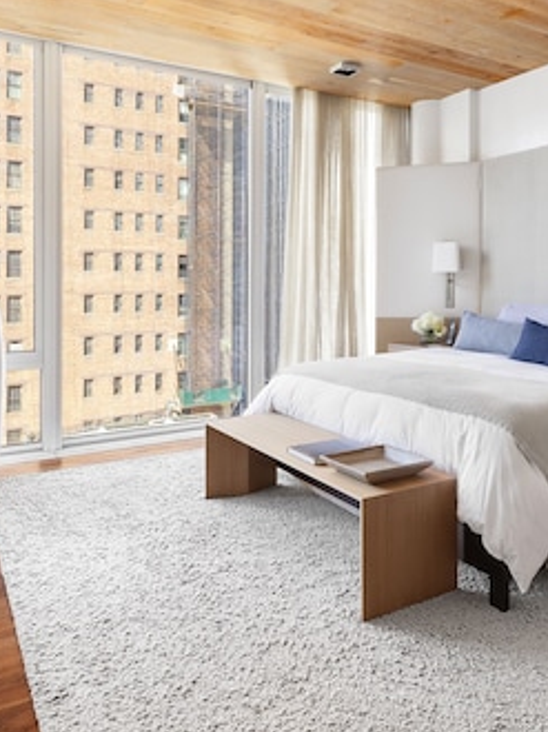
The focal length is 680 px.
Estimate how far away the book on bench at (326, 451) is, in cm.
262.1
